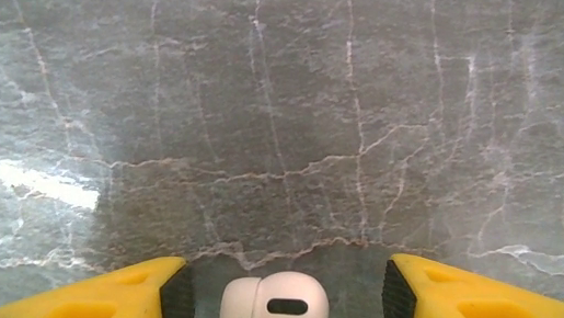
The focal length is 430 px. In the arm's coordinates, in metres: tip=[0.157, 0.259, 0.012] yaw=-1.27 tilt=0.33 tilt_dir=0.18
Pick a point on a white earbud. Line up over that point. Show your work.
White earbud: pixel (279, 308)
Spot straight below the gripper: (287, 273)
Gap right in the image: about -0.003 m
Gap up in the image: about -0.001 m
Image right, in the arm's axes = (cos(yaw), sin(yaw)) = (cos(-1.27), sin(-1.27)) = (0.296, -0.955)
Image up, in the arm's axes = (-sin(yaw), cos(yaw)) = (0.955, 0.296)
Move = gap right * image right + gap up * image up = -0.003 * (0.296, -0.955) + (-0.001) * (0.955, 0.296) = (-0.002, 0.003) m
Goal = tip + move = (0.157, 0.259) + (-0.002, 0.003) = (0.155, 0.262) m
Distance to move = sqrt((-0.002)^2 + 0.003^2) = 0.004 m
Already lined up (within 0.02 m)? 0.004 < 0.02, so yes
